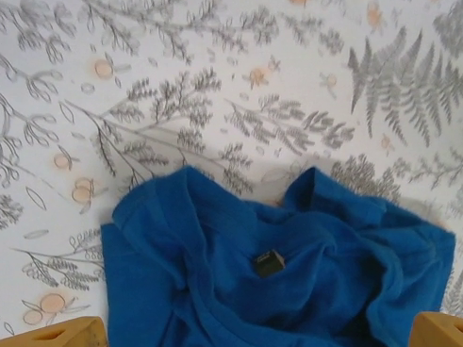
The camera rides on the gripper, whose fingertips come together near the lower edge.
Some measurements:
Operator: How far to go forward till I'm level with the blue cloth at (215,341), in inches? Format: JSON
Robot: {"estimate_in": 3.2}
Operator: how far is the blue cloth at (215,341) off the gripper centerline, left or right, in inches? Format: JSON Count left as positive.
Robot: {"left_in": 0.9}
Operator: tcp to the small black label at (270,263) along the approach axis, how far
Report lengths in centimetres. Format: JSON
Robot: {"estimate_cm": 10.4}
